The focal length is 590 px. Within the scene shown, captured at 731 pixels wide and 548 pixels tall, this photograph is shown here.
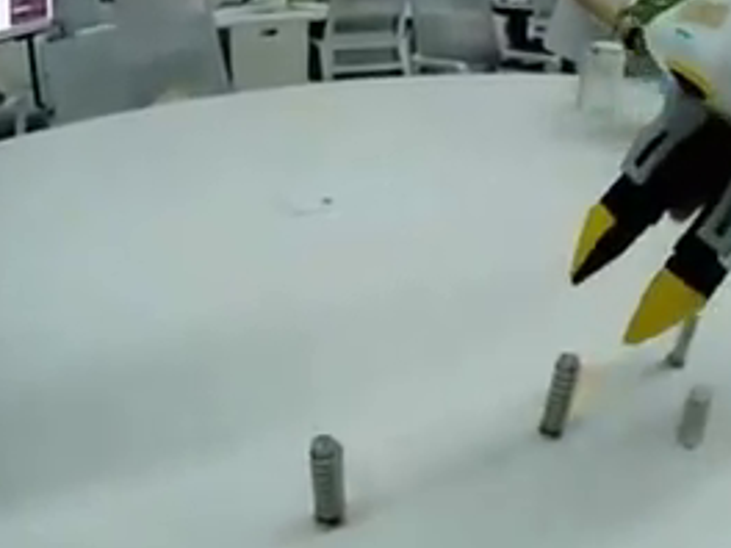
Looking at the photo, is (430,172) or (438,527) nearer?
(438,527)

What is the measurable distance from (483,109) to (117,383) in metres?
0.854

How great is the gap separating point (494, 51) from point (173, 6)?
1389 millimetres

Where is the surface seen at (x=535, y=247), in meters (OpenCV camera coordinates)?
(0.165, -0.027, 0.555)

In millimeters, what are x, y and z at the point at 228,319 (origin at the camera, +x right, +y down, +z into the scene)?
(-107, 34, 446)

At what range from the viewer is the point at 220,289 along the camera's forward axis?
1.591 ft

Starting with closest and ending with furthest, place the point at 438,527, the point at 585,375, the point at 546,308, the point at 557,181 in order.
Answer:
the point at 438,527 → the point at 585,375 → the point at 546,308 → the point at 557,181

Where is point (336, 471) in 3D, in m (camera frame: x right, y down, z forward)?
(-0.015, 0.092, 0.264)

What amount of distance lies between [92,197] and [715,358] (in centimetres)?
69.7

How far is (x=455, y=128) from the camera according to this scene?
914mm

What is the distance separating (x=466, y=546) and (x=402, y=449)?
0.075 m

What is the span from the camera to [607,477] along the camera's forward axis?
30.4 cm

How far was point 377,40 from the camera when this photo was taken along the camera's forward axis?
302.4cm

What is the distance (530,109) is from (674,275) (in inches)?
34.36

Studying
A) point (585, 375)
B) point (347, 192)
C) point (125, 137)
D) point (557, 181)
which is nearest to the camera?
point (585, 375)

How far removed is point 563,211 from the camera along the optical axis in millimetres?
634

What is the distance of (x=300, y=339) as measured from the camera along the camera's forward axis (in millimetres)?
427

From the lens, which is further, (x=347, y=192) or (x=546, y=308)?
(x=347, y=192)

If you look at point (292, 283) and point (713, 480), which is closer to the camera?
point (713, 480)

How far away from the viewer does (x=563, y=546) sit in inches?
10.45

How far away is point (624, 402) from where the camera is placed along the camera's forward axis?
36.0 cm

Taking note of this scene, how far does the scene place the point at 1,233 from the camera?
60.3cm

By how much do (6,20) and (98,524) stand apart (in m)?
3.419
